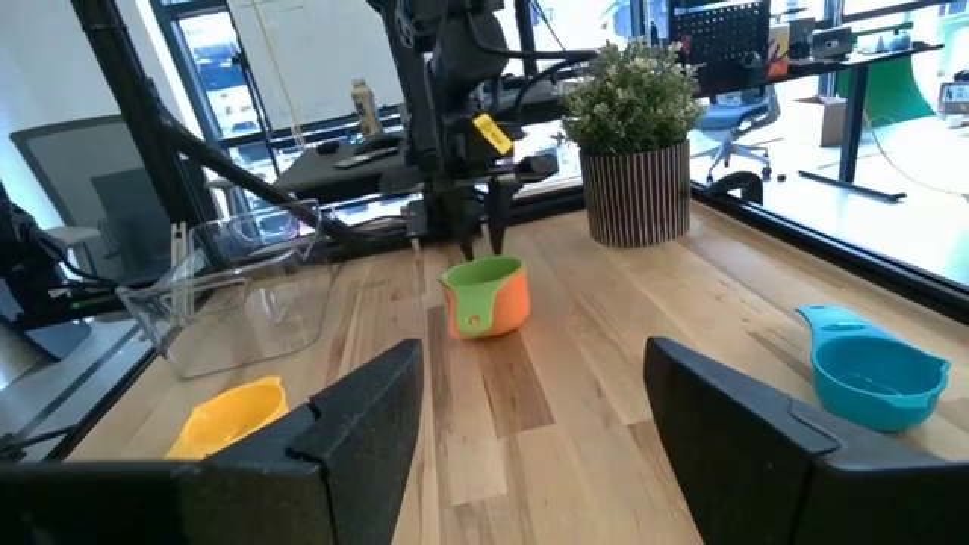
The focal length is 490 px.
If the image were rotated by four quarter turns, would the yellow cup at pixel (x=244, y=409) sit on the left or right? Left
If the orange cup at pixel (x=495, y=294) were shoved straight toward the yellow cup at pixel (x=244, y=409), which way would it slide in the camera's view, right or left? Left
